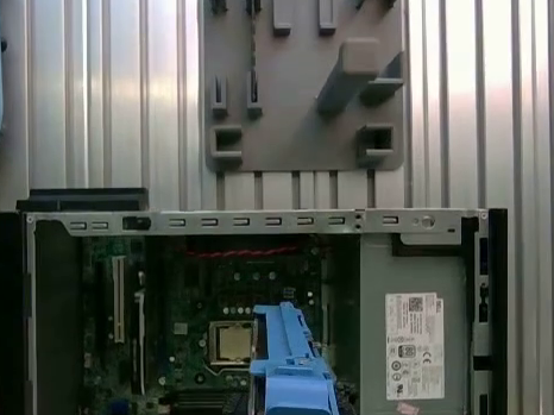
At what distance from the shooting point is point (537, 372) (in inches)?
19.82

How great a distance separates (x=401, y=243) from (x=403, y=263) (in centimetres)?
1.5

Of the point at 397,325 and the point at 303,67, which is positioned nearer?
the point at 397,325

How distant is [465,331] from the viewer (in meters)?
0.342

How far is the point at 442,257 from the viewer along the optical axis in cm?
34.4

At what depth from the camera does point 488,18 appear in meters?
0.517

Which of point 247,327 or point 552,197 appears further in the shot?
point 552,197

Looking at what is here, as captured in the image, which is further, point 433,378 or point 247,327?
point 247,327

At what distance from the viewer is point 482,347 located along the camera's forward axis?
1.096ft

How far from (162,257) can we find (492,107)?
38.3 centimetres

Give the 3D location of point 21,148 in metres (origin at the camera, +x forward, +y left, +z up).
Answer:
(0.486, 0.268, 0.063)

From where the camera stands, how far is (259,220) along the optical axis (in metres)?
0.325

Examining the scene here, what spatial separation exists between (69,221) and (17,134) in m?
0.230

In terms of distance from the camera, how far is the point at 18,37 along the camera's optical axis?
1.611ft

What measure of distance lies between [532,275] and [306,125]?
290 millimetres

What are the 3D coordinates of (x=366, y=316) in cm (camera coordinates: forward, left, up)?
(34.1, -6.5, -8.0)

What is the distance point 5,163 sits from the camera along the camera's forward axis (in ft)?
1.588
